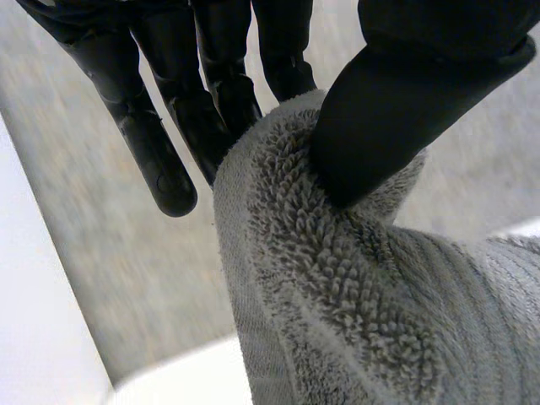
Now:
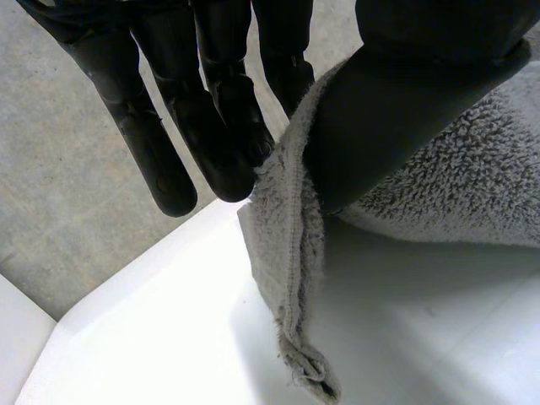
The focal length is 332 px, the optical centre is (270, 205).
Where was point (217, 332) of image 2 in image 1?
out of view
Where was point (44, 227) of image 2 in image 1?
[135, 302]
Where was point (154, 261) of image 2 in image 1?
[214, 365]
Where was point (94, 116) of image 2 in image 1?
[206, 225]
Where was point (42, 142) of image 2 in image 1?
[160, 235]
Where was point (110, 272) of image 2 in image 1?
[170, 355]
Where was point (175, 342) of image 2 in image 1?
out of view
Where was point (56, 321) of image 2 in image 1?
[112, 387]
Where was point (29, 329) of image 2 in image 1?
[94, 392]
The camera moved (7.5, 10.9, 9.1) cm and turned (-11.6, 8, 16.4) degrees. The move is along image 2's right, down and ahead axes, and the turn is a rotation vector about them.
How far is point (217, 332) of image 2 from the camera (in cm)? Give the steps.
In image 1: out of view, so can't triangulate
Estimated depth: about 31.9 cm
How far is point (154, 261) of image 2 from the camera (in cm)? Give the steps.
In image 1: (214, 365)
Lens distortion: small
Corrected for the turn = (214, 365) rotated by (11.6, -8, -16.4) degrees = (208, 307)
Disparity in x = 208 - 154 = 54 px
Pixels from centre = 208 - 270 = -62 px
Depth = (focal length * move right - pixels from centre * move ahead) / disparity = (332 * 7.5 - (-62) * 9.1) / 54 = (2490 - (-564.2)) / 54 = 3054.2 / 54 = 56.6 cm
